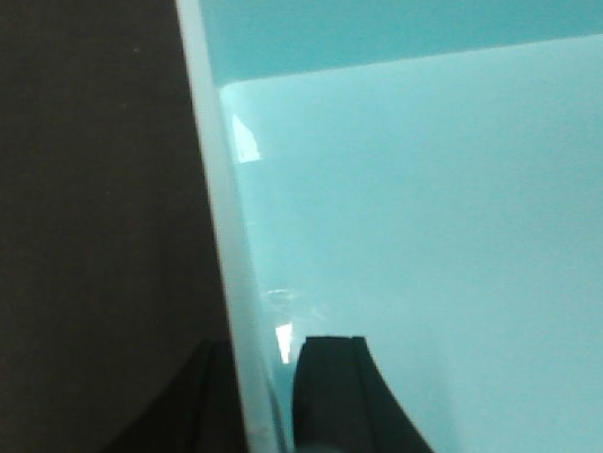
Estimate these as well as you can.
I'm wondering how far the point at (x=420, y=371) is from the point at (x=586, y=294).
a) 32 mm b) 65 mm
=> b)
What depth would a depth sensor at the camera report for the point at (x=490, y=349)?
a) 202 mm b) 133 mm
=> a)
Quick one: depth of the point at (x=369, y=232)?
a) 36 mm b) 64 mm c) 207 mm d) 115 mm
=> c)
